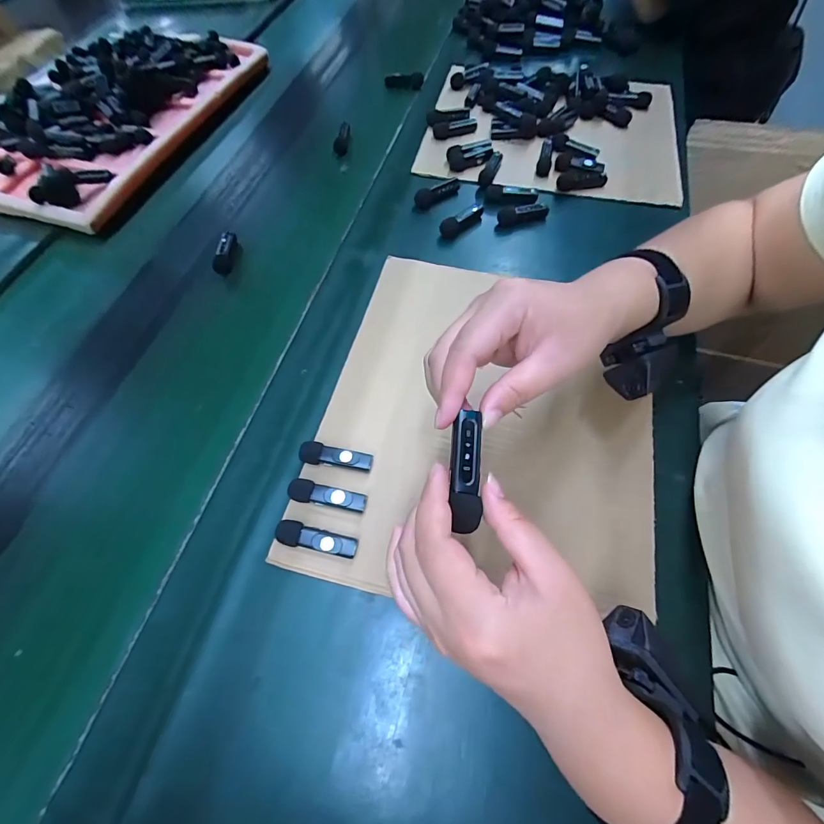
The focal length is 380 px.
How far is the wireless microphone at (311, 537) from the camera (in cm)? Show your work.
Opposite edges: (275, 528), (356, 550)
Real span across the line of sight: about 6.7 cm
Apparent span = sqrt((356 - 275)^2 + (550 - 528)^2) = 84 px
Distance from the camera = focal length * real span / apparent span = 380 * 6.7 / 84 = 30.3 cm
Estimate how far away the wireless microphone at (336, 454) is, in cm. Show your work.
Opposite edges: (299, 450), (372, 464)
Real span across the line of sight: about 6.5 cm
Apparent span = sqrt((372 - 299)^2 + (464 - 450)^2) = 74 px
Distance from the camera = focal length * real span / apparent span = 380 * 6.5 / 74 = 33.4 cm
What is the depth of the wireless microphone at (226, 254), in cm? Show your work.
Opposite edges: (233, 232), (219, 275)
Real span across the line of sight: about 5.5 cm
Apparent span = sqrt((233 - 219)^2 + (275 - 232)^2) = 45 px
Distance from the camera = focal length * real span / apparent span = 380 * 5.5 / 45 = 46.4 cm
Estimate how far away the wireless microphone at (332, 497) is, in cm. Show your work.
Opposite edges: (287, 487), (366, 503)
Real span across the line of sight: about 6.7 cm
Apparent span = sqrt((366 - 287)^2 + (503 - 487)^2) = 81 px
Distance from the camera = focal length * real span / apparent span = 380 * 6.7 / 81 = 31.4 cm
